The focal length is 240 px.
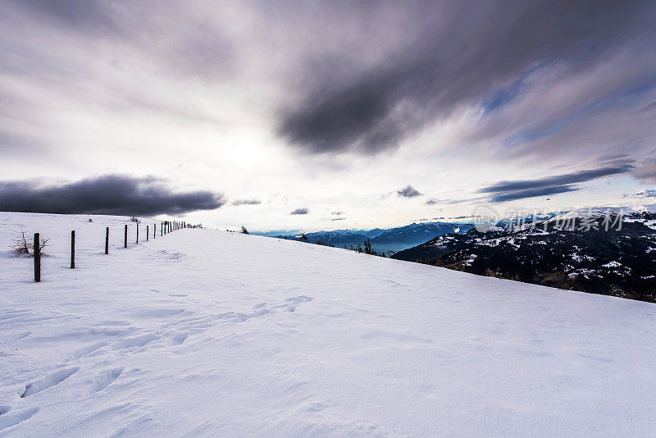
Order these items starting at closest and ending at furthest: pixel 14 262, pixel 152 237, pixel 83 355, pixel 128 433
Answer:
pixel 128 433, pixel 83 355, pixel 14 262, pixel 152 237

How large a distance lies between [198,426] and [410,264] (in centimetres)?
1694

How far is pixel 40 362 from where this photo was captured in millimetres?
3404

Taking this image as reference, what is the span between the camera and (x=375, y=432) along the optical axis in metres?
2.40

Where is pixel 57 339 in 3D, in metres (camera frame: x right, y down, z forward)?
(-4.53, 2.03, 3.97)

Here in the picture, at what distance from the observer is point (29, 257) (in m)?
9.37

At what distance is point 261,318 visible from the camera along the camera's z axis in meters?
5.57

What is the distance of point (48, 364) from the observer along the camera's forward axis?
339 centimetres

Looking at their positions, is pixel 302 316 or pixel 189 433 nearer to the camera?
pixel 189 433

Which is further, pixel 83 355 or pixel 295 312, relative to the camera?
pixel 295 312

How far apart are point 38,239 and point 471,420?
1099cm

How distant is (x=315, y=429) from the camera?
2430 mm

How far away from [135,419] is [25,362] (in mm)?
2438

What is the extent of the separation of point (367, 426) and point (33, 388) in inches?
162

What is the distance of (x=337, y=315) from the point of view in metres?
6.04

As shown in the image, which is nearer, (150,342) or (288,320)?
(150,342)

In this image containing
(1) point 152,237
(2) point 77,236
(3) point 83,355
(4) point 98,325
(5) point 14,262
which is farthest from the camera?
(1) point 152,237

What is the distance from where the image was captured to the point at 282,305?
6594 mm

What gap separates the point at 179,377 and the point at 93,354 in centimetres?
171

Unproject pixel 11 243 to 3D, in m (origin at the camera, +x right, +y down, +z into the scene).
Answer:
(-15.26, 1.16, 11.40)

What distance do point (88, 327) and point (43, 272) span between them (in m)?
5.50

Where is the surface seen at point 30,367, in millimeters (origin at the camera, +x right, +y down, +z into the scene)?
(-4135, 2070, 3293)

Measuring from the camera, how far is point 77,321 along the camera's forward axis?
15.1ft
